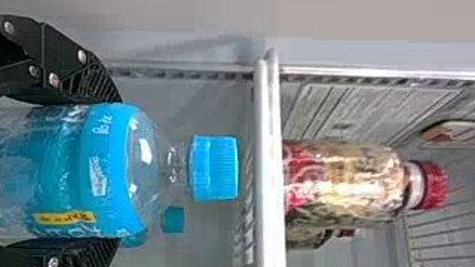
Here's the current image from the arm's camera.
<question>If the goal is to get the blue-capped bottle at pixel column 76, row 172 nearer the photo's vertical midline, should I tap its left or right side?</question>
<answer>left</answer>
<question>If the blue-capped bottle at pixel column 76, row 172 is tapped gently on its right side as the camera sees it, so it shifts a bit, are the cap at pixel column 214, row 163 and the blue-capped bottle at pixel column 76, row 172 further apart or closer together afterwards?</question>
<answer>further apart</answer>
